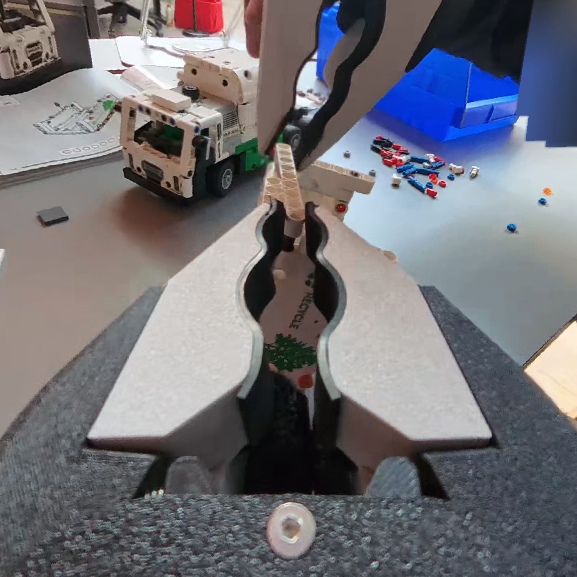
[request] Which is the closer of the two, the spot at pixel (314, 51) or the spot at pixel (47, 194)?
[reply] The closer one is the spot at pixel (314, 51).
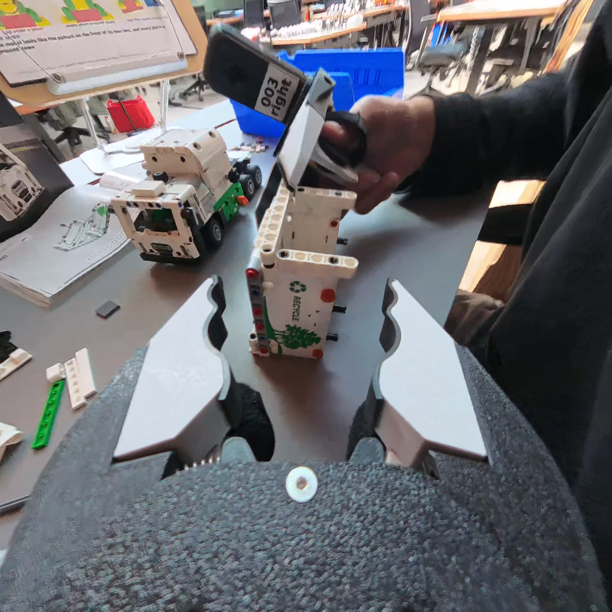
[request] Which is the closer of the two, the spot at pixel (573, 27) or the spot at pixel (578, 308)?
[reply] The closer one is the spot at pixel (578, 308).
